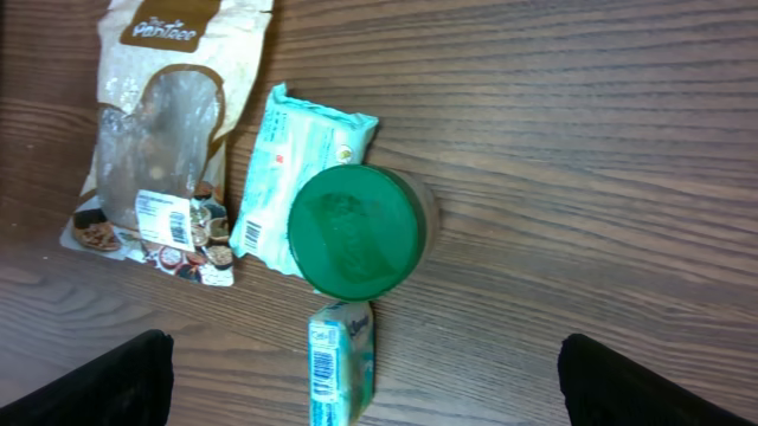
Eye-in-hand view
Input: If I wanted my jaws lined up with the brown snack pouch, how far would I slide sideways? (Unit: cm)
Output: 13.7 cm to the left
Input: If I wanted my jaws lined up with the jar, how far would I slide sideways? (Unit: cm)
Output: 0.6 cm to the left
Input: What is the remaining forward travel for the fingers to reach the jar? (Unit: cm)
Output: 9.0 cm
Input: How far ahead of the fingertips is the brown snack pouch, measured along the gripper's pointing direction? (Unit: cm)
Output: 21.9 cm
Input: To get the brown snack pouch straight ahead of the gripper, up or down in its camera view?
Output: Up
